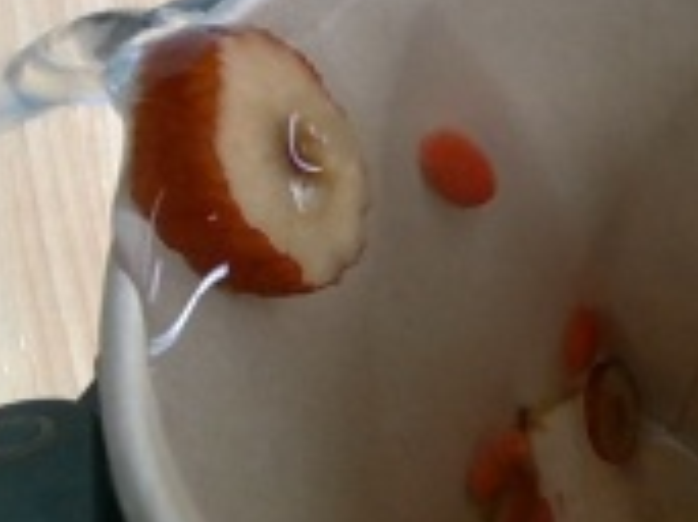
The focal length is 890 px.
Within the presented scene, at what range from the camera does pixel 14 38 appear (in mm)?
406

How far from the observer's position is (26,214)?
1.316 ft

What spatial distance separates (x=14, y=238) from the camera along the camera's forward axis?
0.395 metres

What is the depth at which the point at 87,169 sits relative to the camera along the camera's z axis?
0.431m
